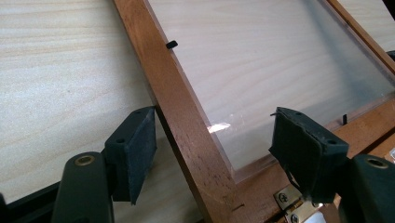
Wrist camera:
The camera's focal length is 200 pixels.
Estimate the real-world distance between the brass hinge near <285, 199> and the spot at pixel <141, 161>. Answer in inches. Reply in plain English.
Straight-line distance, the brass hinge near <285, 199> to the spot at pixel <141, 161>: 2.6 inches.
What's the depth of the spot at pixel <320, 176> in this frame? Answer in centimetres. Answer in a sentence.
In camera coordinates, the spot at pixel <320, 176> has a depth of 6.8 centimetres.
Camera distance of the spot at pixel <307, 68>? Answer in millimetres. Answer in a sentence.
The distance between the lens and the spot at pixel <307, 68> is 215 millimetres.
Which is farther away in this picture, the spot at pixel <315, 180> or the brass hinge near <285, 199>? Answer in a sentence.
As for the spot at pixel <315, 180> and the brass hinge near <285, 199>, the farther away is the brass hinge near <285, 199>.
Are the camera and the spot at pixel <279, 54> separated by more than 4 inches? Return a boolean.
true
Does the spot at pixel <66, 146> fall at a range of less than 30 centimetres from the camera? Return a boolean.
true
